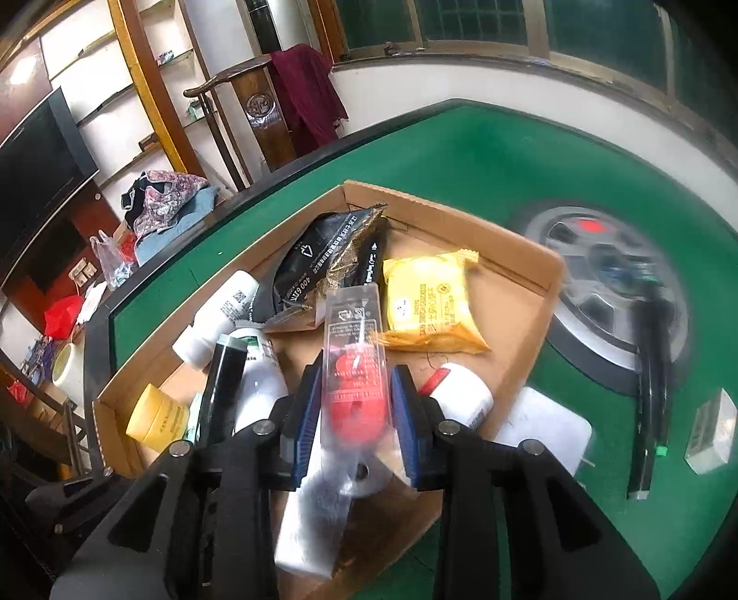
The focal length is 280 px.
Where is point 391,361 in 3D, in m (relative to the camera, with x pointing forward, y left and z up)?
(0.161, -0.020, -0.032)

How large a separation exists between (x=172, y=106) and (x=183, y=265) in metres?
1.667

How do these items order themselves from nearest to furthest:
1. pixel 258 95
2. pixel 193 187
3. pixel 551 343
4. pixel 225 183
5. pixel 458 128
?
pixel 551 343, pixel 458 128, pixel 258 95, pixel 193 187, pixel 225 183

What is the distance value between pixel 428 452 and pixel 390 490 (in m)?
0.068

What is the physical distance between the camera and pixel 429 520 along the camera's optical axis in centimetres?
8.4

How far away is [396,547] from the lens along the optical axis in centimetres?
8.6

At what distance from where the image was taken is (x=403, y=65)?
1079 mm

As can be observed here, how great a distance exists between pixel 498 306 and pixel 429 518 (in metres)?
0.134

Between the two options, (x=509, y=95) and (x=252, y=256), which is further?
(x=509, y=95)

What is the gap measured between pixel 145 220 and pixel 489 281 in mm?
1684

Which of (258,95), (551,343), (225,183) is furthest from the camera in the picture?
(225,183)

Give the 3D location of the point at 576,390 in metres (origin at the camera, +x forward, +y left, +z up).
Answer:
(0.128, -0.132, -0.050)

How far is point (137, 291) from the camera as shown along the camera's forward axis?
0.954ft

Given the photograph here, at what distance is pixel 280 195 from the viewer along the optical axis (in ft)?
1.128

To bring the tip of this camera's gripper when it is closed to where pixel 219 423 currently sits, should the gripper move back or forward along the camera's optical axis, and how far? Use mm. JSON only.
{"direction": "back", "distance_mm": 22}

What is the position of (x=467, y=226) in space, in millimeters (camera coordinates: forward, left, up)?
(183, -77, 55)

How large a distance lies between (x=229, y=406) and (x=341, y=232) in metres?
0.134

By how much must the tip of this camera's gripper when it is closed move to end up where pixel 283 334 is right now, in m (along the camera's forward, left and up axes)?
(0.060, 0.050, 0.017)

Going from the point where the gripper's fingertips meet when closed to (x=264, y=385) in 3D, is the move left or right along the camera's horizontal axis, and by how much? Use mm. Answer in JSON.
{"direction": "left", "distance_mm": 43}

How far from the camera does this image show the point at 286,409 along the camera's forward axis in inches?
3.39

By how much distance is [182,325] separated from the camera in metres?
0.194

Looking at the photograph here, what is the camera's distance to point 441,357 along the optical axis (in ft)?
0.513

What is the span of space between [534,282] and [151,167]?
79.09 inches

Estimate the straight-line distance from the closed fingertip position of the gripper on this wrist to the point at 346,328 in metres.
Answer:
0.027

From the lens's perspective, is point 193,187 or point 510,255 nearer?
point 510,255

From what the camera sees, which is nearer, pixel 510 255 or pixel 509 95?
pixel 510 255

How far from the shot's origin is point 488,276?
18.6cm
